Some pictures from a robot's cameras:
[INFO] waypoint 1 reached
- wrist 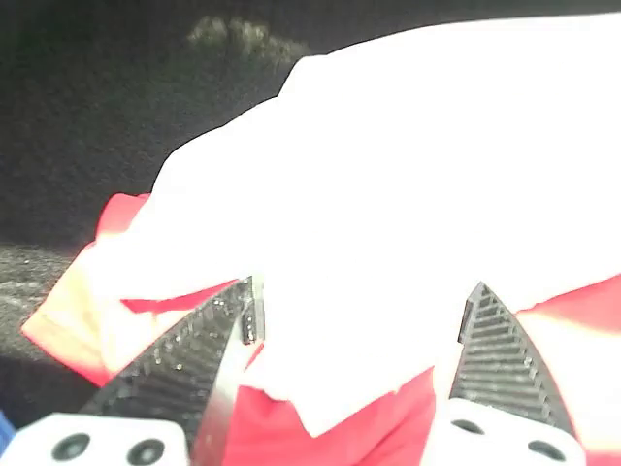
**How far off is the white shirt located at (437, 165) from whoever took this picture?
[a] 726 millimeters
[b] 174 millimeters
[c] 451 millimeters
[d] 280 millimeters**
[b] 174 millimeters

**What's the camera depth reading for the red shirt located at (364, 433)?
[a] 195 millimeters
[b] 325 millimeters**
[a] 195 millimeters

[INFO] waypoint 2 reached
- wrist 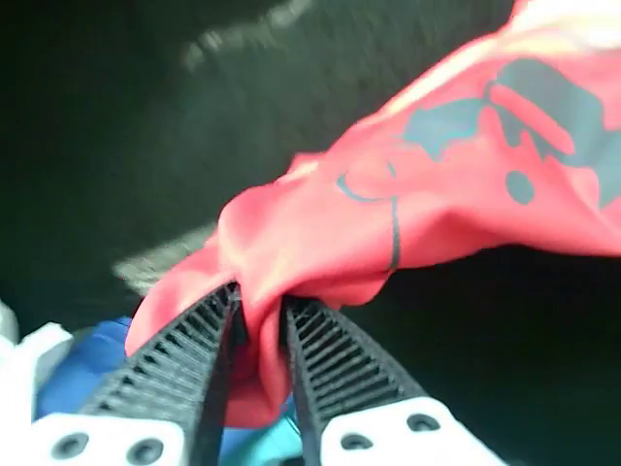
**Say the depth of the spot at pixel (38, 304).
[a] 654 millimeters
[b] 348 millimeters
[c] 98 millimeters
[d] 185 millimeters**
[b] 348 millimeters

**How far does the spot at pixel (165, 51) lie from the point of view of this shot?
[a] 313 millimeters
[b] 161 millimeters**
[a] 313 millimeters

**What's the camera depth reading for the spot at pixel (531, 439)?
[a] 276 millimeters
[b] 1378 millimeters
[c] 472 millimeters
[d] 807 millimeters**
[a] 276 millimeters

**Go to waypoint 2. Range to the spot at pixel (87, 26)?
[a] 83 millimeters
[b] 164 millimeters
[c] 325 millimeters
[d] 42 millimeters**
[c] 325 millimeters

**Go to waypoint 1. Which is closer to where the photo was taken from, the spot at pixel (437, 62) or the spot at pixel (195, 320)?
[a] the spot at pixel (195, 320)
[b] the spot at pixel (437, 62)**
[a] the spot at pixel (195, 320)

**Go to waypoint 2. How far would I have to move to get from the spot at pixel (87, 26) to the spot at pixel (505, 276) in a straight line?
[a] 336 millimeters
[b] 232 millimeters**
[a] 336 millimeters

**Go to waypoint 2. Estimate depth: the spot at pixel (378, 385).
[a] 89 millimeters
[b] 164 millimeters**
[a] 89 millimeters

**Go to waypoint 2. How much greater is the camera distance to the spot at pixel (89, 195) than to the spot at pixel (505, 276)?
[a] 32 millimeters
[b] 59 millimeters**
[b] 59 millimeters

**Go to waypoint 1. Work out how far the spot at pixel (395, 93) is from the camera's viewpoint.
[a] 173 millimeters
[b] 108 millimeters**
[a] 173 millimeters

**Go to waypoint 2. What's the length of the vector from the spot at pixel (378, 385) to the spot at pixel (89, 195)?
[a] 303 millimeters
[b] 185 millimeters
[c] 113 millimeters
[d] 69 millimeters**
[a] 303 millimeters

